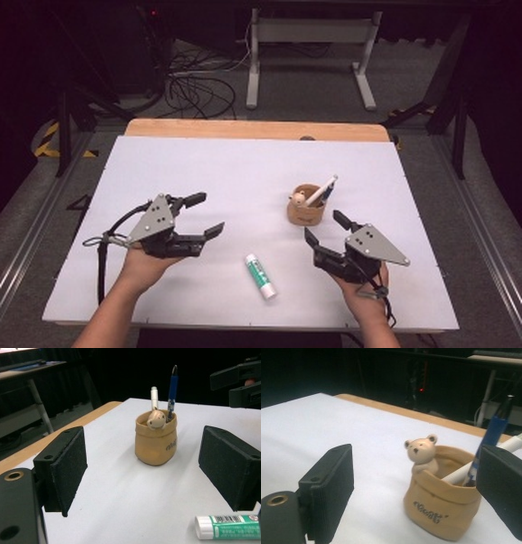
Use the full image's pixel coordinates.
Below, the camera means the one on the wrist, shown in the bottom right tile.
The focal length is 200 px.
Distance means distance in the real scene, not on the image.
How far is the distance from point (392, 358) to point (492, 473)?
1.532 metres

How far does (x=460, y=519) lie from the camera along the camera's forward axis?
0.191 m

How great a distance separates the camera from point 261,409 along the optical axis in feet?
1.651

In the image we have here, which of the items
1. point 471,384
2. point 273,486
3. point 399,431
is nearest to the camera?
point 273,486

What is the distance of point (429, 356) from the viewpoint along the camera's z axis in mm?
1116

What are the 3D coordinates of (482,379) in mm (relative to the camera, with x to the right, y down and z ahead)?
(783, -574, 1659)

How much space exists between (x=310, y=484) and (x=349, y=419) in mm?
432

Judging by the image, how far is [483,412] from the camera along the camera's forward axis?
5.360 feet

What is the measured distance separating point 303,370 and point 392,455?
3.711 feet

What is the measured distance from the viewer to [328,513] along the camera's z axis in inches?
2.64

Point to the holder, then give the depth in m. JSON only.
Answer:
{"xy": [437, 506], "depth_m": 0.191}

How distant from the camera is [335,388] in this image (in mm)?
1456

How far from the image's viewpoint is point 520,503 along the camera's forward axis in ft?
0.230

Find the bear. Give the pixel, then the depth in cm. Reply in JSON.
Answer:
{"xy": [421, 452], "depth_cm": 18.4}

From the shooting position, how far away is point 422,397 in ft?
7.146

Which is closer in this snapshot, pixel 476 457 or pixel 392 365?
pixel 476 457

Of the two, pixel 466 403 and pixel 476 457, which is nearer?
pixel 476 457

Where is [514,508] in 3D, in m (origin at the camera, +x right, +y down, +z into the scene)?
(0.047, 0.024, 0.074)

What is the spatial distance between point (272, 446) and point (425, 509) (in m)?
0.308
